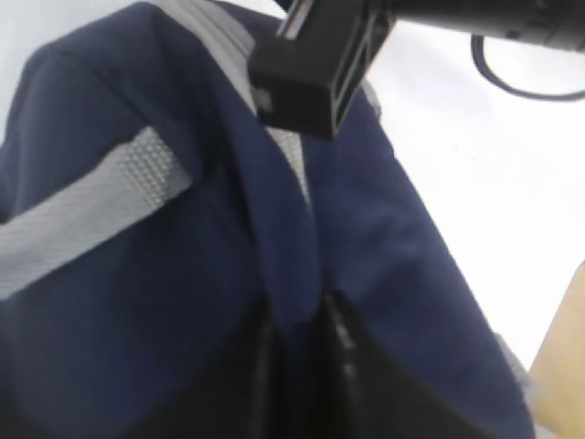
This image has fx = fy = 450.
Report the depth value at point column 436, row 72. I need it in centimeters. Roughly is fine. Tell me briefly. Estimated at 39 cm.
I'm trying to tell which is farther from the camera, point column 400, row 370 or point column 517, row 168. Tell me briefly. I'd go with point column 517, row 168.
Report the depth value at point column 474, row 143. I need it in centimeters. Roughly is fine. Tell me briefly. Around 39 cm.
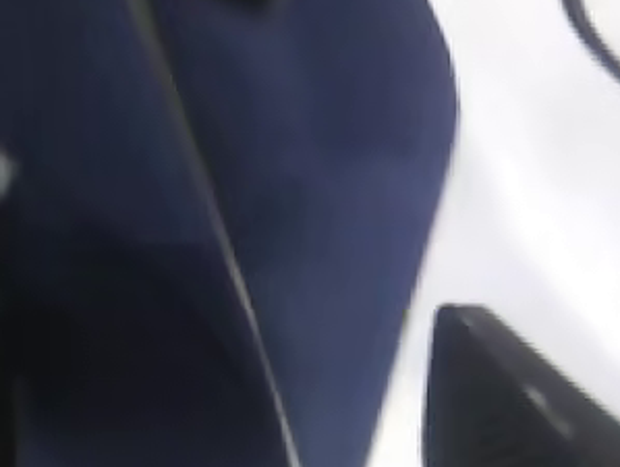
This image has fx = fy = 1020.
Report the depth value at point column 616, row 1. I need it in centimeters. Roughly is fine. Tell me briefly. Estimated at 52 cm.
I'm trying to tell which is farther from the camera, point column 589, row 459 or point column 500, row 32. Tell me briefly. I'd go with point column 500, row 32.
Report the depth value at point column 498, row 227. I need it in centimeters. Roughly is fine. Tell me briefly. Around 45 cm.
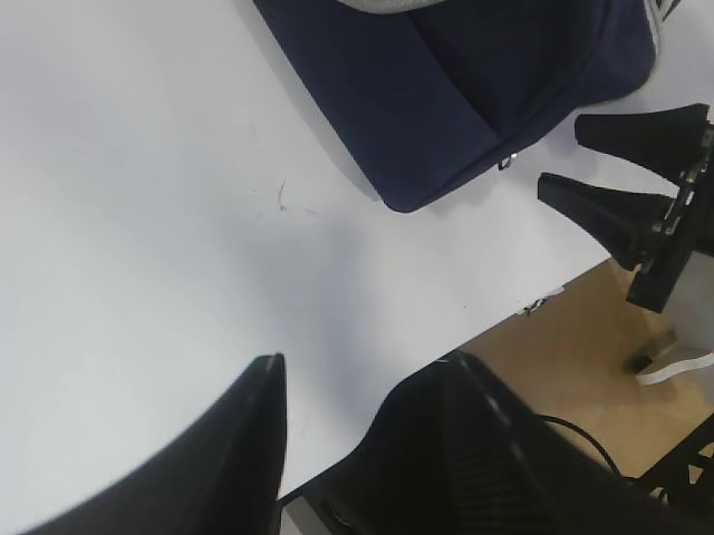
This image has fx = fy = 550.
Report the depth value at point column 615, row 366. I need it in centimeters. Roughly is fine. Tell me briefly. Estimated at 137 cm.
Report the depth value at point column 484, row 211. I need it in centimeters. Roughly is fine. Tell me briefly. Around 44 cm.
